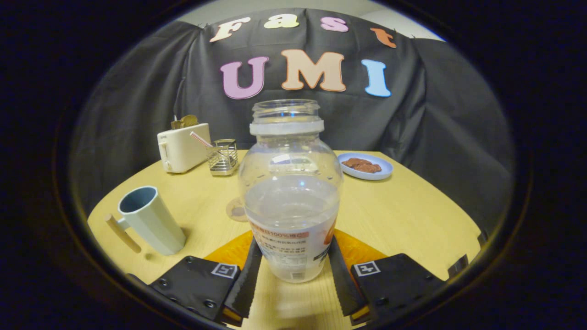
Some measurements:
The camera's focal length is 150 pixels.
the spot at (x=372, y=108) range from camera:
26 inches.
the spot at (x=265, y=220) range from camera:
3 inches.
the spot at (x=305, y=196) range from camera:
3 inches.
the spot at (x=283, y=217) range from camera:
3 inches.
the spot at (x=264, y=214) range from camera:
3 inches.
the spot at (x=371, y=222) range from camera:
9 inches.
